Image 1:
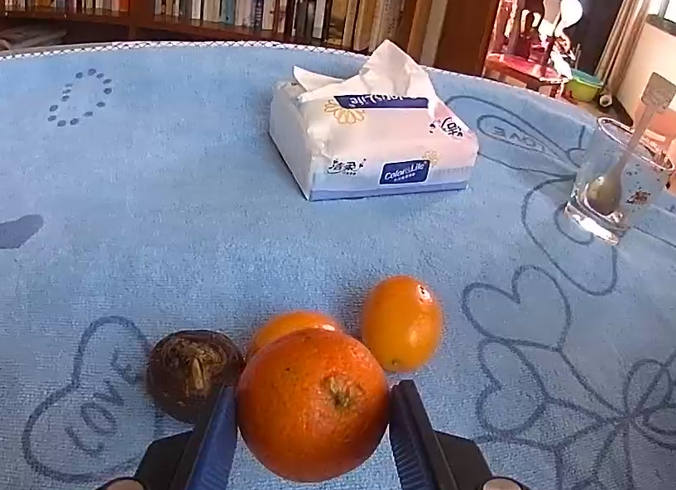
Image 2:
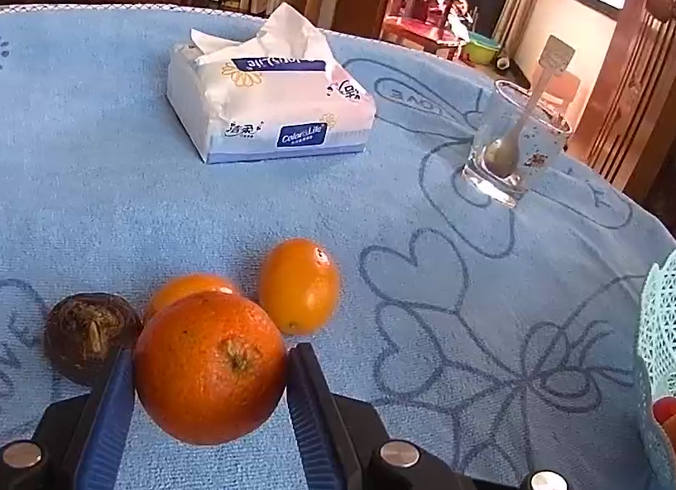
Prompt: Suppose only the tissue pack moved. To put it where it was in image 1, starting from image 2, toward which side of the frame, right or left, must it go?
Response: Right.

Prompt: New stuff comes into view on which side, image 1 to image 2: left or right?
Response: Right.

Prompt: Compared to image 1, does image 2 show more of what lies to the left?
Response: No.

